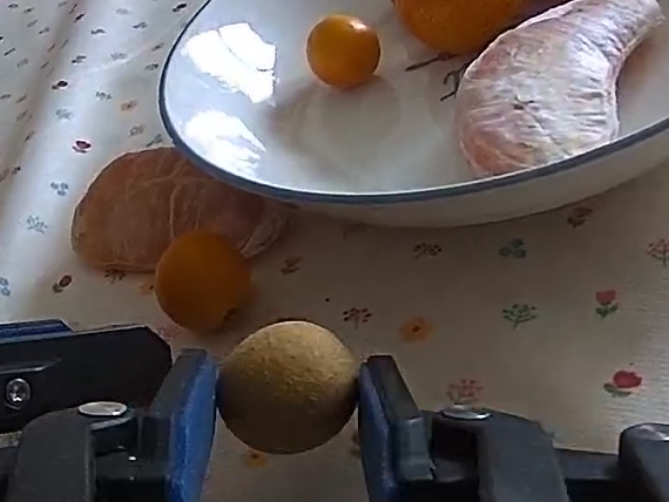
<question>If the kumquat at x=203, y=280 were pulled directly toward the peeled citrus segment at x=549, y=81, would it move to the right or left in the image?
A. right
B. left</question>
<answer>A. right</answer>
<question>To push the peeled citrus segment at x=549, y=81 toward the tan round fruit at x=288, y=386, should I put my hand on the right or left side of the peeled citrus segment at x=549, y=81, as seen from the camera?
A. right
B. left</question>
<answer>A. right</answer>
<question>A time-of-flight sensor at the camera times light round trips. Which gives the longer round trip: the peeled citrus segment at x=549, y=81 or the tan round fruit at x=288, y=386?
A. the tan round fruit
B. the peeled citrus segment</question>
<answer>B. the peeled citrus segment</answer>
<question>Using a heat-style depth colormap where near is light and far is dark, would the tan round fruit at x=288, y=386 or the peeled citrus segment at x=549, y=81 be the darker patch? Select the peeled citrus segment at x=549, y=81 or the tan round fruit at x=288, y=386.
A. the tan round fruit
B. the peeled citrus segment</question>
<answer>B. the peeled citrus segment</answer>
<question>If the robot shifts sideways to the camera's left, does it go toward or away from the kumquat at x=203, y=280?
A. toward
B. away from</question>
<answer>A. toward</answer>
